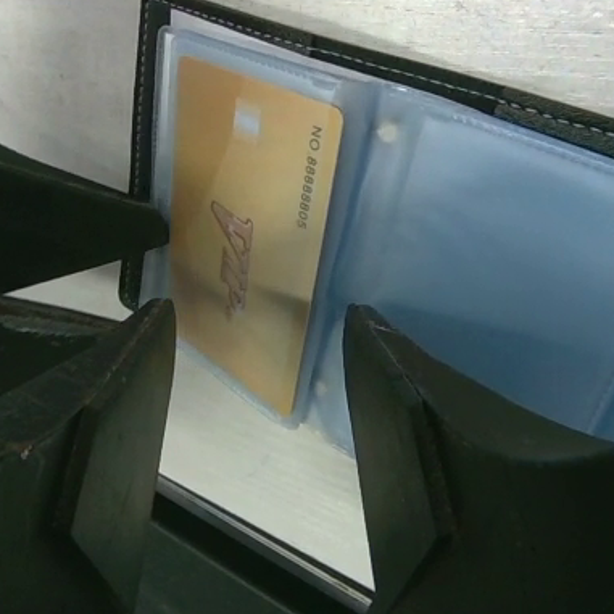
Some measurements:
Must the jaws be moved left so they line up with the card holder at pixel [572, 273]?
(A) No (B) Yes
(A)
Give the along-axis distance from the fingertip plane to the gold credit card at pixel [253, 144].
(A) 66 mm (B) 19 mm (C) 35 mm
(C)
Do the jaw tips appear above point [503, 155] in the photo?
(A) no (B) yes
(A)
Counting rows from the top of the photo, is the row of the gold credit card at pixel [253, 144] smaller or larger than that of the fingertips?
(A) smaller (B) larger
(A)
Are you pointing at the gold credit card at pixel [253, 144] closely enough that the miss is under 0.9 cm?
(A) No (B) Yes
(A)
